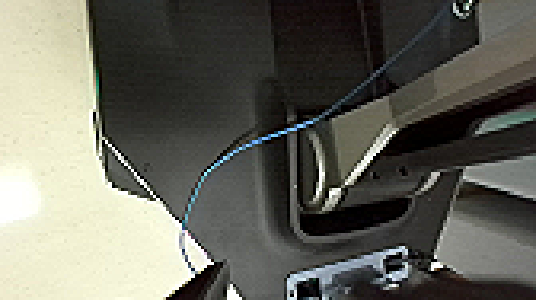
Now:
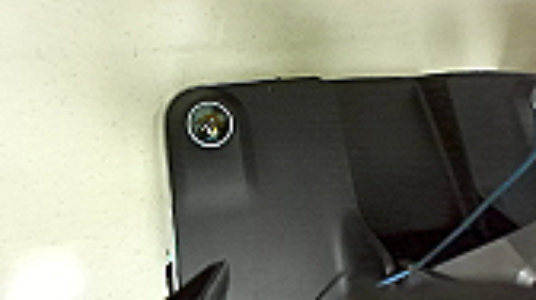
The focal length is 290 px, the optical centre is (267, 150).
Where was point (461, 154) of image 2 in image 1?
[380, 44]
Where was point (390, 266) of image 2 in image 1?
[292, 114]
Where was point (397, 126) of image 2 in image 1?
[328, 12]
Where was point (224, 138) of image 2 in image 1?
out of view
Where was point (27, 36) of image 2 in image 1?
out of view
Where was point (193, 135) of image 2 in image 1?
out of view
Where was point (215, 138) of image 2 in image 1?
out of view
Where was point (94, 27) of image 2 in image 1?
out of view
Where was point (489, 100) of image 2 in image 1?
out of view
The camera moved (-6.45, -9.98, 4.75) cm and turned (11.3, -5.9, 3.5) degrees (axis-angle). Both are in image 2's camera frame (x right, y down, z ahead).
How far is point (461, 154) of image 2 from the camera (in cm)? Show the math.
In image 1: (380, 44)
Lens distortion: small
Corrected for the turn = (380, 44) rotated by (-11.3, 5.9, -3.5) degrees = (404, 95)
Disparity in y = 95 - 154 = -59 px
Pixels from centre = 95 - 150 = -55 px
Depth = (focal length × move down - pixels from centre × move ahead) / disparity = (290 × (-9.98) - (-55) × 4.75) / (-59) = (-2894.2 - (-261.25)) / (-59) = -2632.95 / (-59) = 44.6 cm
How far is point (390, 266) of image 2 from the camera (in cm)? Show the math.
In image 1: (292, 114)
Lens distortion: small
Corrected for the turn = (292, 114) rotated by (-11.3, 5.9, -3.5) degrees = (322, 169)
Disparity in y = 169 - 266 = -97 px
Pixels from centre = 169 - 150 = 19 px
Depth = (focal length × move down - pixels from centre × move ahead) / disparity = (290 × (-9.98) - 19 × 4.75) / (-97) = (-2894.2 - 90.25) / (-97) = -2984.45 / (-97) = 30.8 cm
